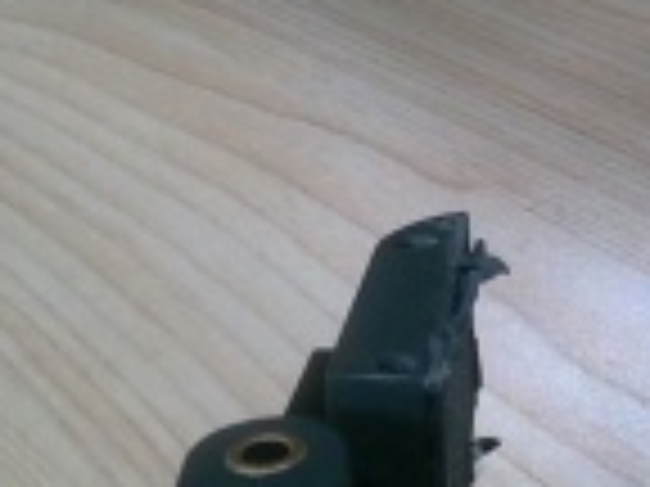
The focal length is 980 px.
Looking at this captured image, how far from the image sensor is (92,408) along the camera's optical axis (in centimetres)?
20.2

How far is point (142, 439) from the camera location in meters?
0.19

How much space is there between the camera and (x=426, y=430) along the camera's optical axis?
74mm

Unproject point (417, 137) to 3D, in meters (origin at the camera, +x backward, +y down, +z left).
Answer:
(-0.196, -0.021, -0.019)

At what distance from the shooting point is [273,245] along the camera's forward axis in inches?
7.89

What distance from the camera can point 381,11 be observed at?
217mm

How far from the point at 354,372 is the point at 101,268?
0.494 ft

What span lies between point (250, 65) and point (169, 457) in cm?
8.9

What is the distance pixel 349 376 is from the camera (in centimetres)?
7.5

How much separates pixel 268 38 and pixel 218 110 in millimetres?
20

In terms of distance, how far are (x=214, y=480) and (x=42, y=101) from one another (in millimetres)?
199

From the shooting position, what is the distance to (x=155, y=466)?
189 mm

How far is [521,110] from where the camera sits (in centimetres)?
18.8

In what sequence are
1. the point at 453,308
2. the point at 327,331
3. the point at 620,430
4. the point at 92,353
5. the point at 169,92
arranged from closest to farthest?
the point at 453,308, the point at 620,430, the point at 327,331, the point at 92,353, the point at 169,92

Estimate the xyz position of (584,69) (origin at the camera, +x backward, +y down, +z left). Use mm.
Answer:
(-185, -34, -50)

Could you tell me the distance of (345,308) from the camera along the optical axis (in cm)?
18.5

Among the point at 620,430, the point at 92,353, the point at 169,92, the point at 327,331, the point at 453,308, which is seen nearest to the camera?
the point at 453,308

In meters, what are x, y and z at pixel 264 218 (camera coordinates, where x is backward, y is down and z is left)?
(-0.204, -0.005, 0.011)

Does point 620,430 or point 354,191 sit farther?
point 354,191

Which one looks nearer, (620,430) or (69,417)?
(620,430)

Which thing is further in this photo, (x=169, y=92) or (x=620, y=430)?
(x=169, y=92)

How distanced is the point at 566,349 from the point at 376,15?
0.09m
